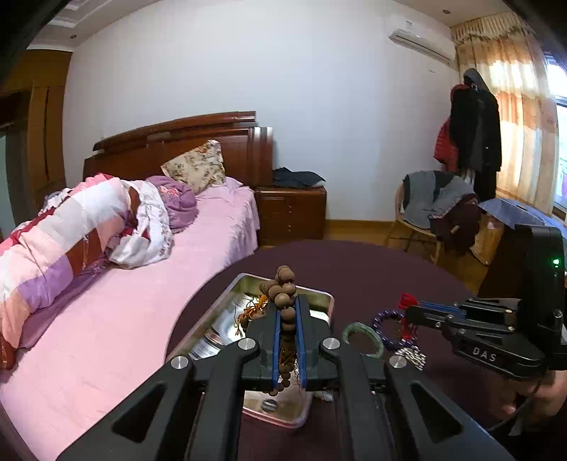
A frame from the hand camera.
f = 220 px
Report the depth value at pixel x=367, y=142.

~1.74 m

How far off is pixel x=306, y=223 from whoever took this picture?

~1.66 m

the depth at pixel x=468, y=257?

~1.62 m

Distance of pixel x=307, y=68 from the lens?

~1.42 m

